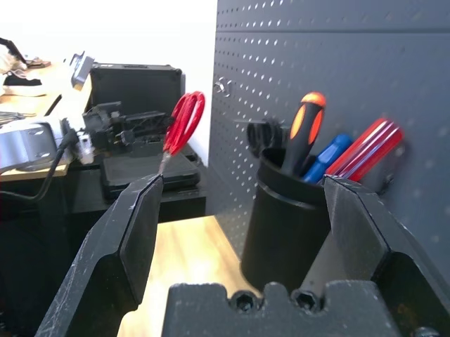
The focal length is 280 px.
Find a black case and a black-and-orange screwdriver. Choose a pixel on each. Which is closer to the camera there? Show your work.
Black case: pixel (145, 88), depth: about 145.6 cm
Black-and-orange screwdriver: pixel (306, 123), depth: about 24.9 cm
Compare the depths: 24.9 < 145.6
Answer: black-and-orange screwdriver
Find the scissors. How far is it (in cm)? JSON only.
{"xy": [191, 103], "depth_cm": 34.2}
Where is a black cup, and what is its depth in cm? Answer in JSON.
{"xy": [290, 220], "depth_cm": 21.3}
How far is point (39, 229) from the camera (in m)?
0.79
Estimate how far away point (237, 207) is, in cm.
54.7
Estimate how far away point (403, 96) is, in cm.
21.6
